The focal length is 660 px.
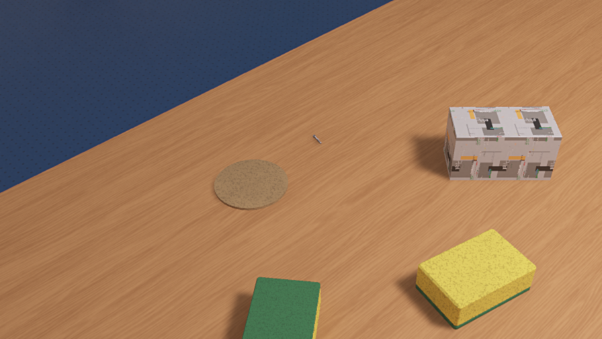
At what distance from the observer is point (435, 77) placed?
1.09m

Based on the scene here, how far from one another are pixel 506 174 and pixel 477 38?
1.269 feet

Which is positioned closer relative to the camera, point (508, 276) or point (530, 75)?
point (508, 276)

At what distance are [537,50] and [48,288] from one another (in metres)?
0.86

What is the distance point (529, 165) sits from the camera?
87.1cm

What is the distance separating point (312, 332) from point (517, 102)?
0.55m

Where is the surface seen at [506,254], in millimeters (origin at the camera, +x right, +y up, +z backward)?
(227, -94, -736)

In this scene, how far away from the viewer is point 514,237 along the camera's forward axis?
2.652 ft

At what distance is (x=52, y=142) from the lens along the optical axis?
2199 mm

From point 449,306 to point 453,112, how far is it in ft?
0.96

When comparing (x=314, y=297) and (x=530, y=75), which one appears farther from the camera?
(x=530, y=75)

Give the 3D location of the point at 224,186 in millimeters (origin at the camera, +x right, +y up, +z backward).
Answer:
(-103, -23, -890)

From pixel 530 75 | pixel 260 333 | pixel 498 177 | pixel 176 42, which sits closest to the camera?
pixel 260 333

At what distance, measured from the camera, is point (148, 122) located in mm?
1014

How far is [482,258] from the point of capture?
0.73 m

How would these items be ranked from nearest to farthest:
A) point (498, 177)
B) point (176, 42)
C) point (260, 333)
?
point (260, 333)
point (498, 177)
point (176, 42)

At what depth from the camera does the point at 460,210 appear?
848 mm

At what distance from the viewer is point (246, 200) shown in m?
0.87

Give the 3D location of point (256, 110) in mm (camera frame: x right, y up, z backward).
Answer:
(-68, 91, -1031)

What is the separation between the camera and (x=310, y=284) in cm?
71.8

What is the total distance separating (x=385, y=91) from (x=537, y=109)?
255mm

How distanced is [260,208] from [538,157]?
14.42 inches
